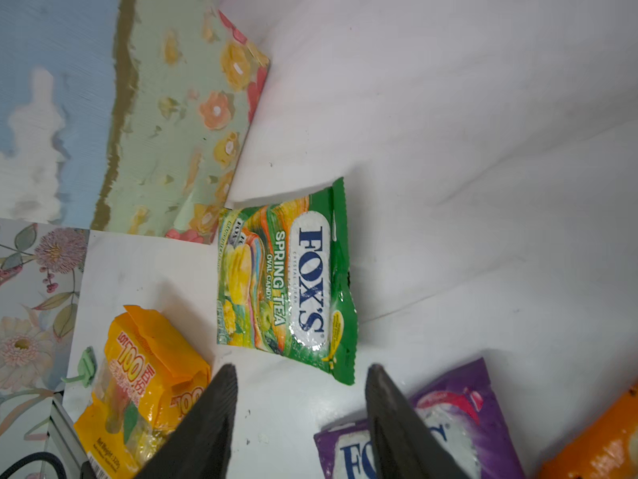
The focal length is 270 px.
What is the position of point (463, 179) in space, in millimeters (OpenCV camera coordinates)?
(95, -38, 185)

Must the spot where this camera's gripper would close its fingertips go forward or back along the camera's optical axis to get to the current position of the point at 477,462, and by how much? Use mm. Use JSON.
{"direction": "forward", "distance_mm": 45}

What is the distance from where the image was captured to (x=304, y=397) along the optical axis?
9.09 inches

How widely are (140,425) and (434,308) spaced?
290mm

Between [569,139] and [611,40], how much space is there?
5.2 cm

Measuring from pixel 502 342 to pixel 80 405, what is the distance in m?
0.648

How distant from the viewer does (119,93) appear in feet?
0.571

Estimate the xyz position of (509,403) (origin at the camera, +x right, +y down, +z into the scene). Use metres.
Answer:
(0.106, 0.086, 0.165)

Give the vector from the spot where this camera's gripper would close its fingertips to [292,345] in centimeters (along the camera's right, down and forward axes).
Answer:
(-1.3, 3.0, 11.5)

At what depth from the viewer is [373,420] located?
91 millimetres

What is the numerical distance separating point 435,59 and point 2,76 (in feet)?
0.897

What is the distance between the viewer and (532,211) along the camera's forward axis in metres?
0.166

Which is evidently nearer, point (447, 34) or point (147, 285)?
point (447, 34)

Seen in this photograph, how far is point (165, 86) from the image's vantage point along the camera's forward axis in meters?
0.196

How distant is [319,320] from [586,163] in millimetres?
179

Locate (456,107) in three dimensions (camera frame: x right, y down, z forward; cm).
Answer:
(9.4, -8.6, 19.0)

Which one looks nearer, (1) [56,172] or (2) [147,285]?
(1) [56,172]

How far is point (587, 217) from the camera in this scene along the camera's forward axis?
0.154 m

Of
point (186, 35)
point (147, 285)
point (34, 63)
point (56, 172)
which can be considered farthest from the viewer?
point (147, 285)

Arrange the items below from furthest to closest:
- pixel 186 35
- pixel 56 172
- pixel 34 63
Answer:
pixel 186 35 → pixel 56 172 → pixel 34 63

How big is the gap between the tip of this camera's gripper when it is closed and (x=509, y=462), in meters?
0.118

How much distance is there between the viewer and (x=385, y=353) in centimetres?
20.1

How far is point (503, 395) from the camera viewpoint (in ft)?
0.546

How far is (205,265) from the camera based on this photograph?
12.40 inches

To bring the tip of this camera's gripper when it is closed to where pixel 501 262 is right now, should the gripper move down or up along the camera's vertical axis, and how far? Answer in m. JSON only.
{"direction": "up", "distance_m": 0.034}

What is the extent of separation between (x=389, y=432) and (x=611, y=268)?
151mm

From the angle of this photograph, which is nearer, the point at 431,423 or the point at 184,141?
the point at 431,423
